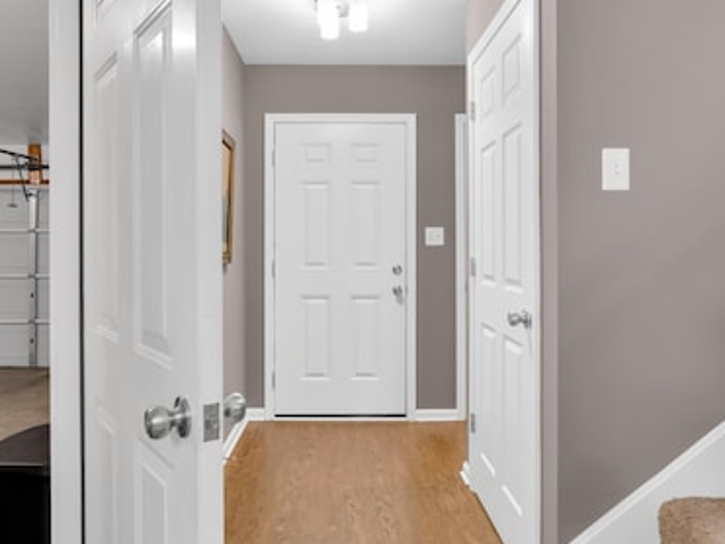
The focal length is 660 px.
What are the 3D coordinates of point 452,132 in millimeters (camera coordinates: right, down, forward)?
(593, -931, 4362)

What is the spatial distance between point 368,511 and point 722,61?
2133 mm

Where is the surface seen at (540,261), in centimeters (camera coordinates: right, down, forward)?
(54, -3, 203)

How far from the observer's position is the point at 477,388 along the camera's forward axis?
2989 millimetres

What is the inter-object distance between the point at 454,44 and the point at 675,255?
241 centimetres

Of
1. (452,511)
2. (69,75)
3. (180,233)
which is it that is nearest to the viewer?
(180,233)

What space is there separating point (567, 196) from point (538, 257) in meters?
0.24

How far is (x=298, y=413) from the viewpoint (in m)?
4.31

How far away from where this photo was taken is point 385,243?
4.33 m

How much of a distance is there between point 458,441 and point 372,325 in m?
0.92

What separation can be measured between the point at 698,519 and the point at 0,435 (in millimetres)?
4127

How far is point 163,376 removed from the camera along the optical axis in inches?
42.2

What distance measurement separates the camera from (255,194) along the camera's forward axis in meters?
4.29

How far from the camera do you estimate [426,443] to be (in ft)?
12.7

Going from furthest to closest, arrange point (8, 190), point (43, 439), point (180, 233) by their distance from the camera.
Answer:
point (8, 190), point (43, 439), point (180, 233)

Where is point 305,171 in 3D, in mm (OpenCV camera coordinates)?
(-375, -663, 4284)

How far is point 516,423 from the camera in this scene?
7.67 ft

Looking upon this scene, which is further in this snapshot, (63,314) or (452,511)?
(452,511)

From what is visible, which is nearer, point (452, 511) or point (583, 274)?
point (583, 274)

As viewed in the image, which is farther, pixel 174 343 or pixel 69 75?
pixel 69 75

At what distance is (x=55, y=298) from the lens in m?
1.53

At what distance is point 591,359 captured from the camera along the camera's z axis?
1907 mm

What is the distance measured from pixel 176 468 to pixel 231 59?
3.26 m
